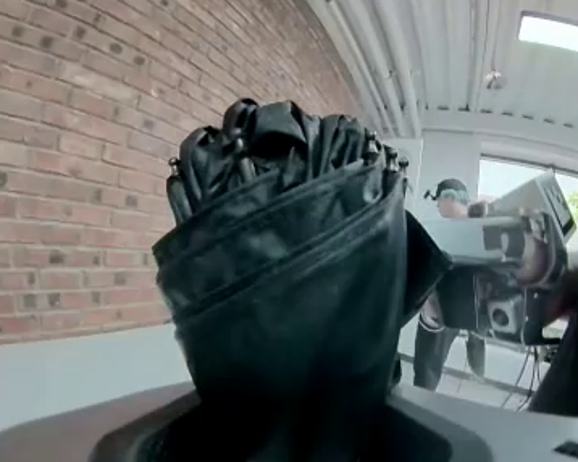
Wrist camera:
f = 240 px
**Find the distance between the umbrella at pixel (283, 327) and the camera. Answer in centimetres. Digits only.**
6.6

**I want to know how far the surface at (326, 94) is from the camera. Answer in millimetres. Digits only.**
1504

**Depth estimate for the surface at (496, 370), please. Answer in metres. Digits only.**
1.949

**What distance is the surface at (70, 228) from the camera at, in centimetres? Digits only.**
49.7

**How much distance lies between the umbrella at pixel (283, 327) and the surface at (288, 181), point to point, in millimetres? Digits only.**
44

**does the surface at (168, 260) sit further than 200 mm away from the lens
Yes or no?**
no

